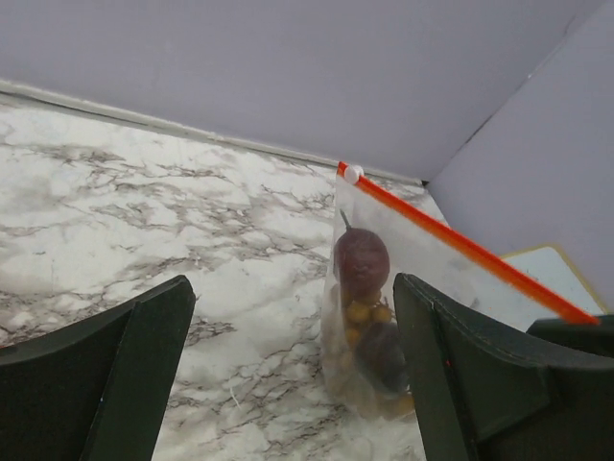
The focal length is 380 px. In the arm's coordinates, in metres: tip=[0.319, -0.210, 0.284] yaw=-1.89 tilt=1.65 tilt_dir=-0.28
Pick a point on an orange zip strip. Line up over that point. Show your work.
Orange zip strip: at (570, 312)
Going straight down, the gripper lands at: (152, 455)
Offset right in the image ≈ 0.193 m
Offset up in the image ≈ 0.038 m
Image right, in the arm's axes = (cos(yaw), sin(yaw)) = (cos(-1.89), sin(-1.89)) = (-0.314, -0.949)
Image up, in the arm's axes = (-sin(yaw), cos(yaw)) = (0.949, -0.314)
Move = offset right × image right + offset up × image up = 0.193 × (-0.314, -0.949) + 0.038 × (0.949, -0.314) = (-0.025, -0.195) m
Target = tip + move = (0.319, -0.210) + (-0.025, -0.195) = (0.294, -0.405) m
Distance to move = √((-0.025)² + (-0.195)²) = 0.197 m
Lined up before moving (within 0.02 m)? 0.197 ≥ 0.02, so no
